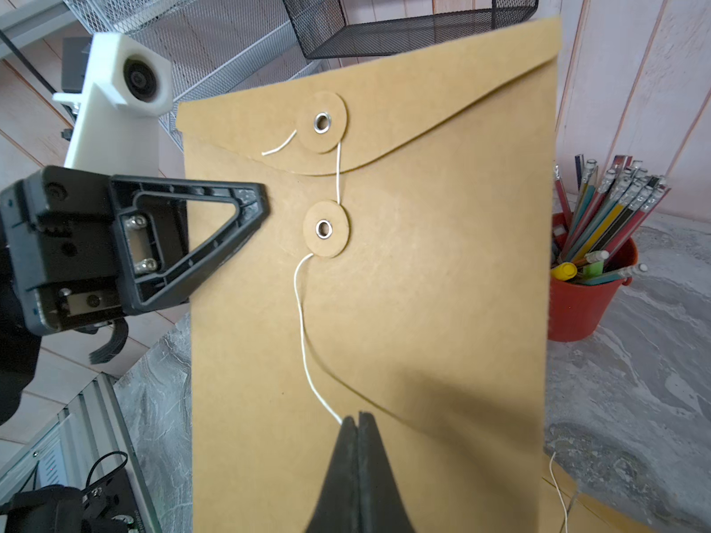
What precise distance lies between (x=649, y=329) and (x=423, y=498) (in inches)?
15.33

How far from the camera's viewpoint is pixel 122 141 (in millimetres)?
166

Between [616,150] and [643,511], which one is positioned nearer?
[643,511]

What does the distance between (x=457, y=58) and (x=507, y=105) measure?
2.3cm

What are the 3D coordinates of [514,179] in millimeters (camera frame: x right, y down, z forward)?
(53, -27, 99)

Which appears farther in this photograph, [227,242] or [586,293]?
[586,293]

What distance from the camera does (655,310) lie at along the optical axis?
1.156 feet

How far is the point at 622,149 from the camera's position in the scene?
430 mm

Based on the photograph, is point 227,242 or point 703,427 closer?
point 227,242

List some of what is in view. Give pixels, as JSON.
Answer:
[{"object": "white string", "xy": [303, 332]}]

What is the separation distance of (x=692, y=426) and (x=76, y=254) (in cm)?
50.2

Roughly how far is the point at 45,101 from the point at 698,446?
33.73 inches

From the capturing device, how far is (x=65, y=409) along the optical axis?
56.8 cm

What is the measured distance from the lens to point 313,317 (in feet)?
0.446

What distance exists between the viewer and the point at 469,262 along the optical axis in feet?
0.349

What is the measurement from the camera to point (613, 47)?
0.371 metres

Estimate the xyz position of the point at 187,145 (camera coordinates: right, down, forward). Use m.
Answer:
(-0.086, -0.058, 0.154)

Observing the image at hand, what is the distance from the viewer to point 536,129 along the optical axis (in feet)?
0.311
